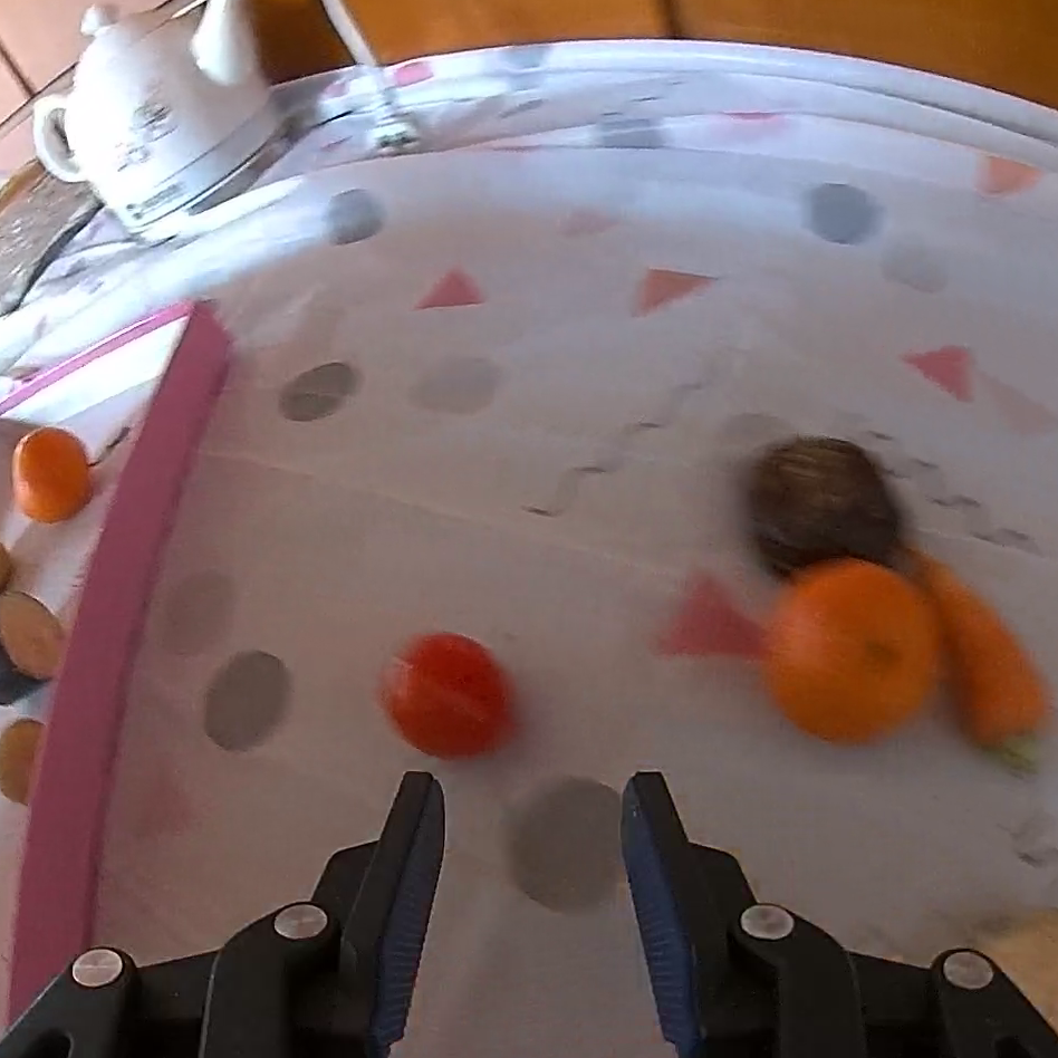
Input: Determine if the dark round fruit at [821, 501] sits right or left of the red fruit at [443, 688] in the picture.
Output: right
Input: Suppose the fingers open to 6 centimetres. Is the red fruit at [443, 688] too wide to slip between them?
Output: no
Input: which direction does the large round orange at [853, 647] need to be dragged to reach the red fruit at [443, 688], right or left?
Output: left
